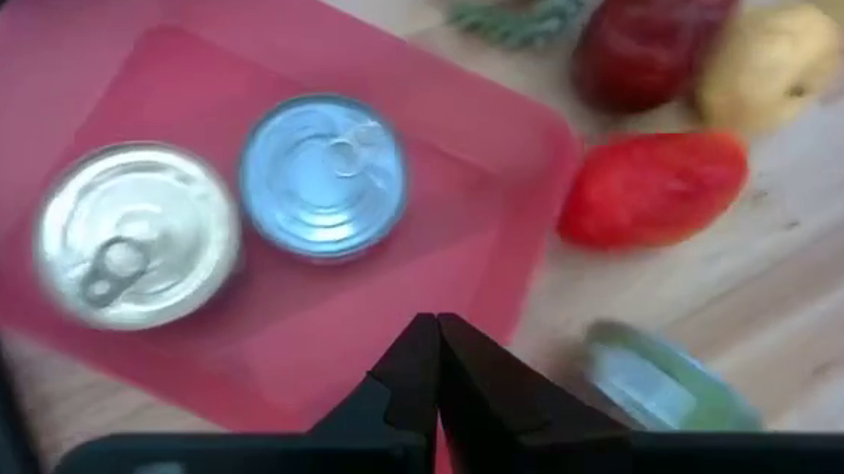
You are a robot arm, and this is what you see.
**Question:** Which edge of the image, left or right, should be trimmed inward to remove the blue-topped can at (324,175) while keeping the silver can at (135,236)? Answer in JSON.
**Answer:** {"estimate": "right"}

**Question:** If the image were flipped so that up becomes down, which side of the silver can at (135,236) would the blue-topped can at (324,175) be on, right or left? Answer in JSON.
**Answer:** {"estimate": "right"}

